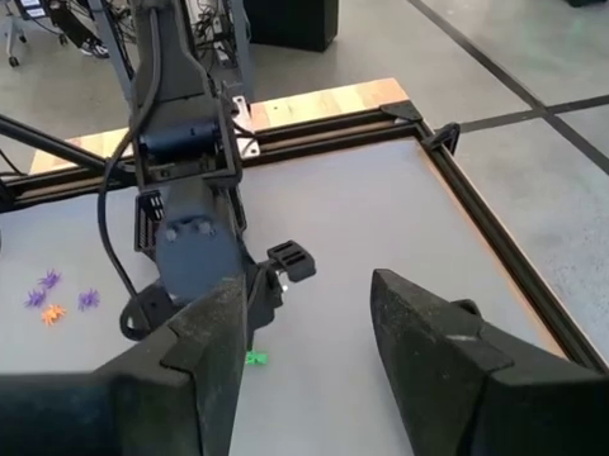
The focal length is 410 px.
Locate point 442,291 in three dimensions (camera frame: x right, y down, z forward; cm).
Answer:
(17.3, 8.1, 54.3)

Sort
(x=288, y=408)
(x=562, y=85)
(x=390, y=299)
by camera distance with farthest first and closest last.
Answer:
(x=562, y=85) > (x=288, y=408) > (x=390, y=299)

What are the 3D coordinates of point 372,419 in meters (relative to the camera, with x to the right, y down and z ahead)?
(0.070, 0.201, 0.440)

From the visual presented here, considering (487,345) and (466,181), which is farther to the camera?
(466,181)

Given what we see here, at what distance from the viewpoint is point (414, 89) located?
94.97 inches

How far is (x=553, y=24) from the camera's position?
288.3 centimetres

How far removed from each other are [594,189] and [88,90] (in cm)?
264.3

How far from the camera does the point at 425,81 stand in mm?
2458

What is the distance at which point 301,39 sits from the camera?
2.614 metres

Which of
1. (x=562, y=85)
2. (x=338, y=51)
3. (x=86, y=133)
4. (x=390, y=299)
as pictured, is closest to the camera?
(x=390, y=299)

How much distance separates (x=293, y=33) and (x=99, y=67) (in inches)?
49.52

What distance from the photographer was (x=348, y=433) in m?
0.431

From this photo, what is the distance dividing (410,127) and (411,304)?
0.716m

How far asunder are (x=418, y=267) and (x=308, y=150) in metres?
0.286

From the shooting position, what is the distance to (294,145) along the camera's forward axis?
0.734 meters

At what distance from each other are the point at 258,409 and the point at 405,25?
3062 mm

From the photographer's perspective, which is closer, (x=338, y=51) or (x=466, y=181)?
(x=466, y=181)

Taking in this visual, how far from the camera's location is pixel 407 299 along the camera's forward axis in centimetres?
8.9

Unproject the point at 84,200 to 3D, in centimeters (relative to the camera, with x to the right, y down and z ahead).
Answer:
(-37.0, -4.6, 66.2)

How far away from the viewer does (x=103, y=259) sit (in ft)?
1.909

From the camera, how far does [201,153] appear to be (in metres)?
0.311

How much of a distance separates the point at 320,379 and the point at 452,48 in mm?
2743
